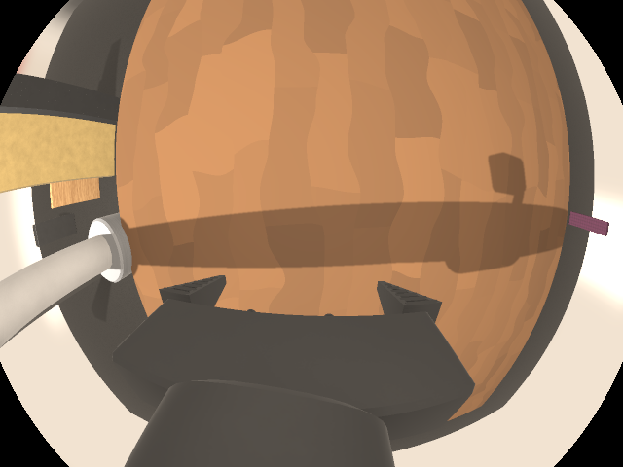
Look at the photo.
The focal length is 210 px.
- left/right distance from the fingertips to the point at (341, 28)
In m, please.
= 0.036 right
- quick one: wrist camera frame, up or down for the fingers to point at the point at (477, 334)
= down
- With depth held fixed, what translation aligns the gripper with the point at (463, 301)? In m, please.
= 0.202 right / 0.070 down
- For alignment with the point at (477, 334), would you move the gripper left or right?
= right
